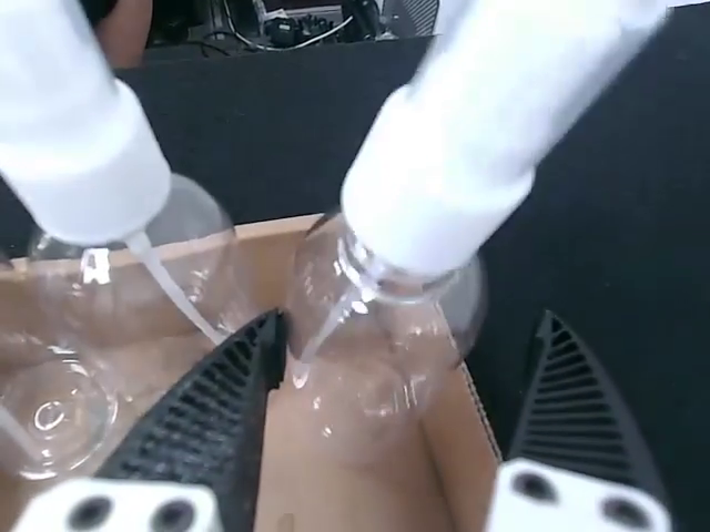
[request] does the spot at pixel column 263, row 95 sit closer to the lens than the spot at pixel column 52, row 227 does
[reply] No
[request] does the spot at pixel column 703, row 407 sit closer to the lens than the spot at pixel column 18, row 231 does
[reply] Yes
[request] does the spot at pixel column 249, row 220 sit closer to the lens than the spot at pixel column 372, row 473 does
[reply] No
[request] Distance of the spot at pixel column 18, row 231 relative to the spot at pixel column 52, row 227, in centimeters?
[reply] About 14.0 cm apart.
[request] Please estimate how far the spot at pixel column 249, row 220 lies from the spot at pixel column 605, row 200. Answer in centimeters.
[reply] Around 15.9 cm.
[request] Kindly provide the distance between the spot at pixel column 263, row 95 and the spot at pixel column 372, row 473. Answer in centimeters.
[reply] Straight line: 18.2 cm.
